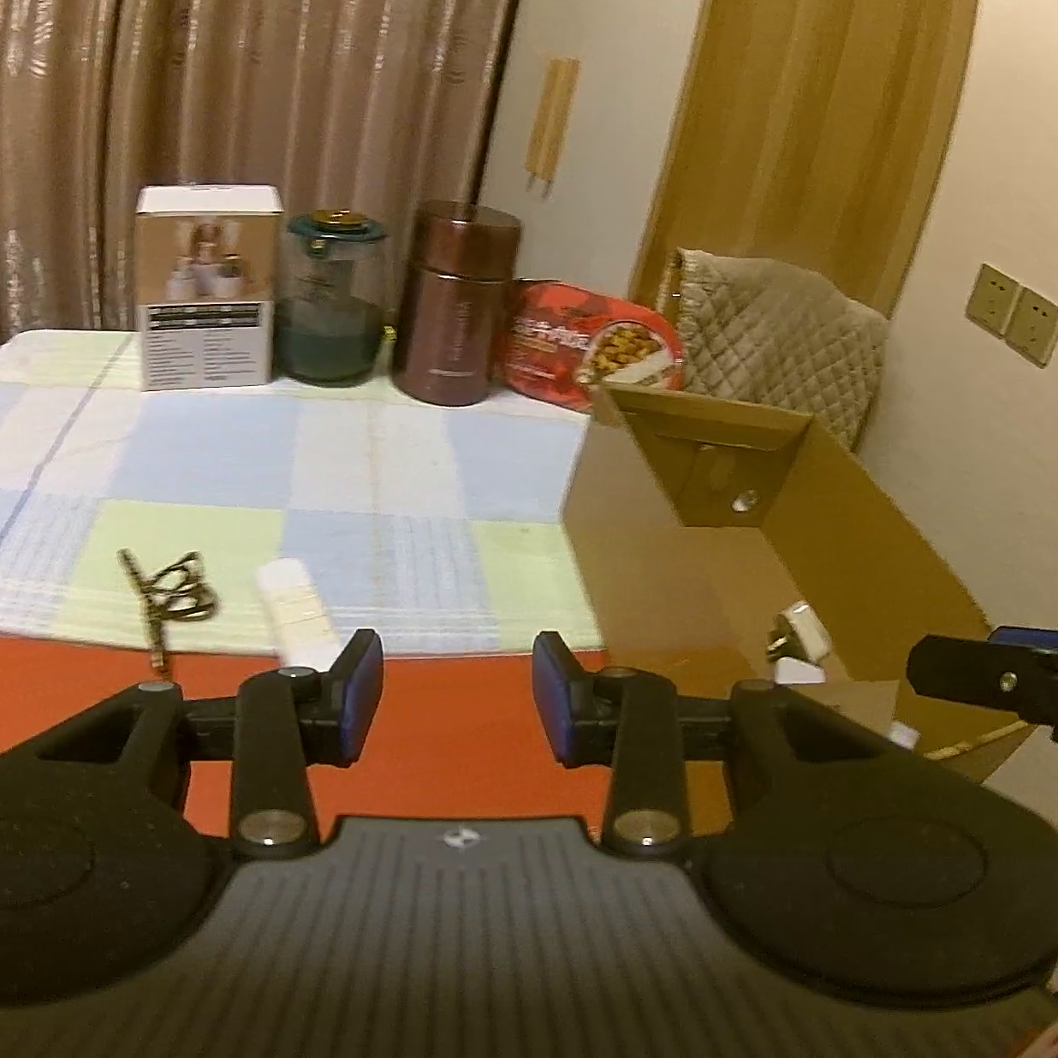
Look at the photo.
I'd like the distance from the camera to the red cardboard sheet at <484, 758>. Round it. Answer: 34 cm
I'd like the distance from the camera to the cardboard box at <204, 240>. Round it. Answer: 51 cm
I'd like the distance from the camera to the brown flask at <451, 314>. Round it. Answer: 60 cm
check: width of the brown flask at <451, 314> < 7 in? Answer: yes
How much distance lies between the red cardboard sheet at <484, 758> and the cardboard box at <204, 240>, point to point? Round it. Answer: 48 cm
